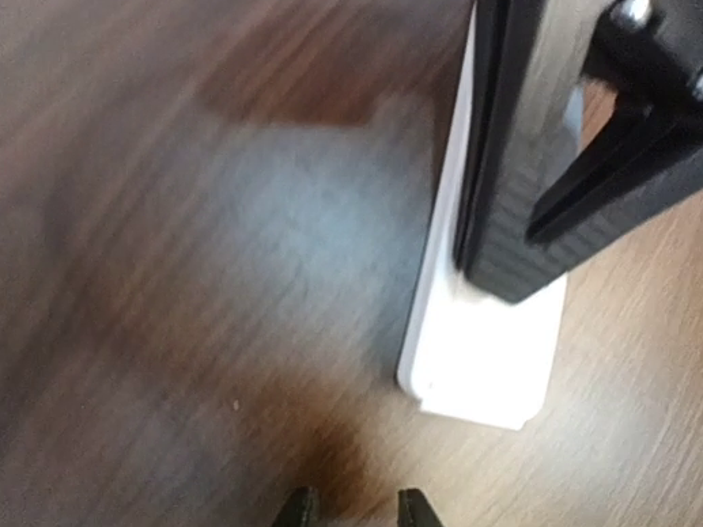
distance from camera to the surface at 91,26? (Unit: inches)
5.2 in.
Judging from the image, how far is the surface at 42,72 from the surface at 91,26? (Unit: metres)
0.024 m.
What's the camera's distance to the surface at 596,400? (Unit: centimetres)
12.5 cm.
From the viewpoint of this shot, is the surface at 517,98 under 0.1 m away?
Yes.
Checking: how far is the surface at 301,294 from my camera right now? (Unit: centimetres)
12.4 cm.
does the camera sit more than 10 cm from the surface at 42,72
Yes.
